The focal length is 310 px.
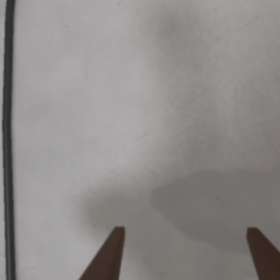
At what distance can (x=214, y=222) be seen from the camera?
0.520 ft

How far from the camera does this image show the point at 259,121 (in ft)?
0.50

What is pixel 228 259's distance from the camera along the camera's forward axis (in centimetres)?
15.6

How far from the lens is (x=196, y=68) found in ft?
0.53

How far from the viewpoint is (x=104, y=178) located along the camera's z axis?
177mm

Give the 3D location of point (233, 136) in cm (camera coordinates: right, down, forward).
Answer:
(4.9, -0.2, 15.6)

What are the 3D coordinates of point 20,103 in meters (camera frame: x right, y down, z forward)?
(-0.074, -0.023, 0.195)

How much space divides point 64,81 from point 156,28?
0.06 metres

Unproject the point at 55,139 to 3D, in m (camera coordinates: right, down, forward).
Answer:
(-0.050, -0.001, 0.187)

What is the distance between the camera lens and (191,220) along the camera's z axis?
0.532 ft

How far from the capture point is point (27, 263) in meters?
0.19

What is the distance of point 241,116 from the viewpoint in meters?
0.15

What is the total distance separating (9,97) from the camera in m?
0.19
